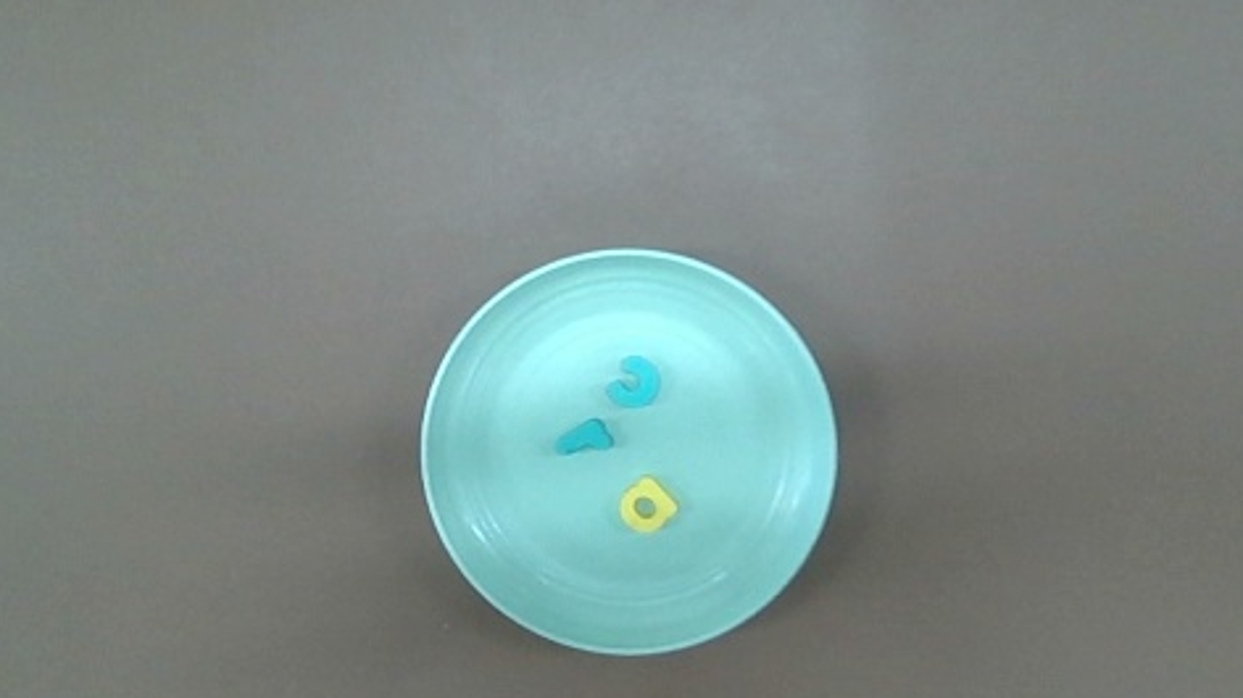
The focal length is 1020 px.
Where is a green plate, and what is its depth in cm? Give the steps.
Position in the image: (622, 372)
Opposite edges: (422, 451), (836, 451)
Apparent size = 836 - 422 = 414 px
Physical size ≈ 19.8 cm
Depth = focal length * physical size / apparent size = 1020 * 19.8 / 414 = 48.8 cm
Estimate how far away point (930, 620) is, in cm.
52.4
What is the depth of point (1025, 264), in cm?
49.8
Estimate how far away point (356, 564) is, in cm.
52.5
